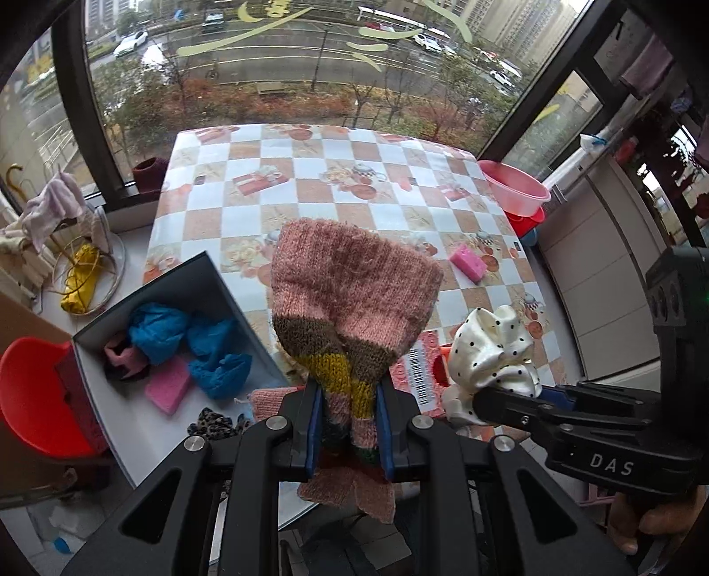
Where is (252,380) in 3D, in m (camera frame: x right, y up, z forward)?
(-0.119, -0.099, 0.320)

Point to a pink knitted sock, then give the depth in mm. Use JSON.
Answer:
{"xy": [350, 306], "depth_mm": 115}

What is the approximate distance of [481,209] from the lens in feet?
1.903

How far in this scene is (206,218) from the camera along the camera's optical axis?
391mm

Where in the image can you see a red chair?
[31, 390]

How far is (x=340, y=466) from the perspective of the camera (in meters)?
0.108

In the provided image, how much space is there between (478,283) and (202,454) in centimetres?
51.9

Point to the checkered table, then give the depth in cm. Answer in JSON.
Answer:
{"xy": [337, 195], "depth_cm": 47.5}

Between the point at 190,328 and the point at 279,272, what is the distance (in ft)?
0.855

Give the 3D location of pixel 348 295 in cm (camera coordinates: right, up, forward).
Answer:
(0.1, 0.3, 11.6)

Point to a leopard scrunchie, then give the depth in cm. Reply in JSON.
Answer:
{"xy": [213, 421], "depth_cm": 26.7}

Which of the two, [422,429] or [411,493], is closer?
[422,429]

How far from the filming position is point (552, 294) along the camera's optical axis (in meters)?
1.357

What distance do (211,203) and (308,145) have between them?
0.807 ft

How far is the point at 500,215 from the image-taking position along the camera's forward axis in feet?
1.951

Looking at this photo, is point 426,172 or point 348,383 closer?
point 348,383

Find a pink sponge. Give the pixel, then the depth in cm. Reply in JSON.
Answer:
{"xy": [468, 262], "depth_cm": 46.5}

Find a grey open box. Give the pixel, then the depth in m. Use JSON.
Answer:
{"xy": [177, 284], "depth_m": 0.275}

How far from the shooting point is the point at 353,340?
10.8 cm

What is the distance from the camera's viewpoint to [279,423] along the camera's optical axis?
0.078 meters

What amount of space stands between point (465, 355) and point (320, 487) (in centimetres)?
10.6

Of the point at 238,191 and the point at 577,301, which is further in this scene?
the point at 577,301

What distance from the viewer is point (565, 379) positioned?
0.449 m
